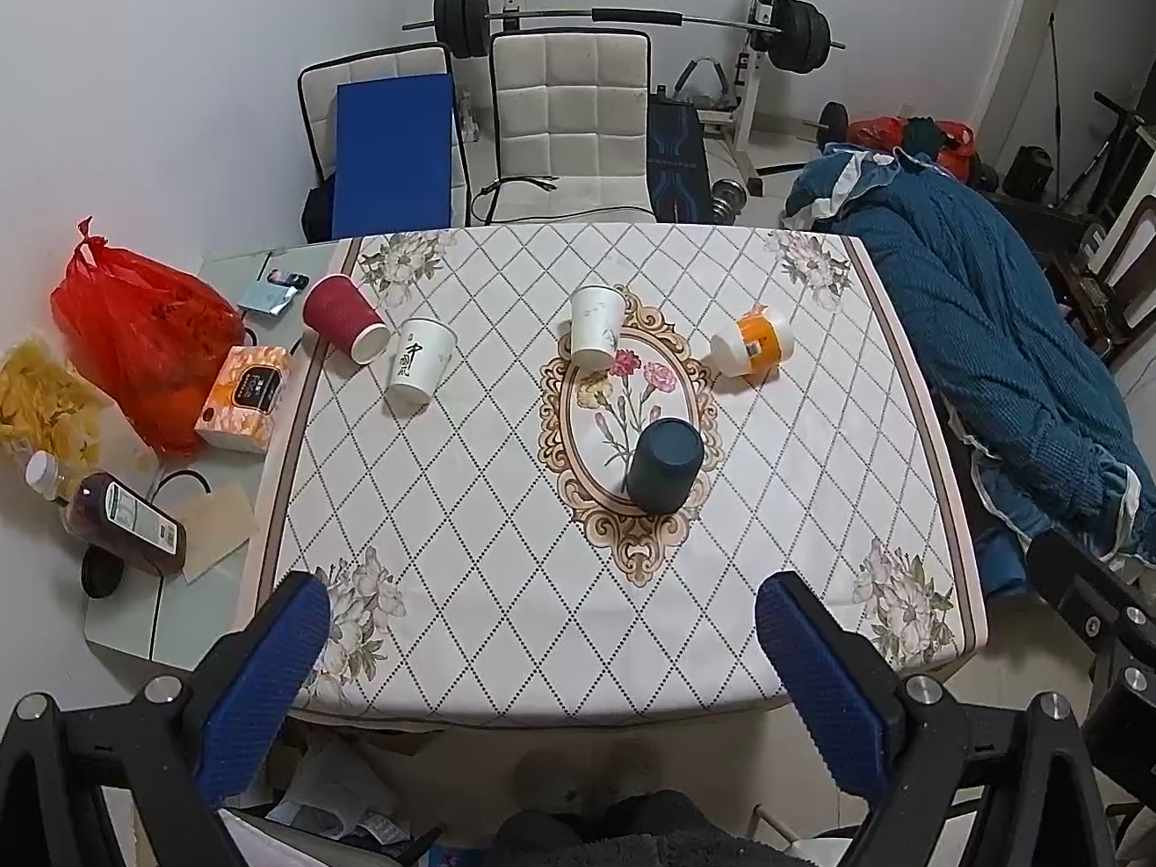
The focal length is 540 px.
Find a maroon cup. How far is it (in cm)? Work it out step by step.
Location: (343, 330)
Opposite edges: (326, 341), (368, 299)
Span in pixels = √((368 − 326)² + (341 − 299)²) = 59 px
Physical span ≈ 7.6 cm
Distance = focal length × physical span ÷ span in pixels = 540 × 7.6 ÷ 59 = 69.6 cm
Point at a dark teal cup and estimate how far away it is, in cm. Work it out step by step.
Location: (664, 462)
Opposite edges: (633, 455), (697, 478)
Span in pixels = √((697 − 633)² + (478 − 455)²) = 68 px
Physical span ≈ 6.6 cm
Distance = focal length × physical span ÷ span in pixels = 540 × 6.6 ÷ 68 = 52.4 cm
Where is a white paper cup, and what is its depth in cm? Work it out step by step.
Location: (594, 324)
Opposite edges: (587, 372), (601, 283)
Span in pixels = √((601 − 587)² + (372 − 283)²) = 90 px
Physical span ≈ 11.1 cm
Distance = focal length × physical span ÷ span in pixels = 540 × 11.1 ÷ 90 = 66.6 cm
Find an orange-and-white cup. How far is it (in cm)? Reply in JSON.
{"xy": [752, 343], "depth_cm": 60.2}
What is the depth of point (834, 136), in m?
2.058
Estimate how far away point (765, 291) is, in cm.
73.0
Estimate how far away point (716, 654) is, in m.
0.488
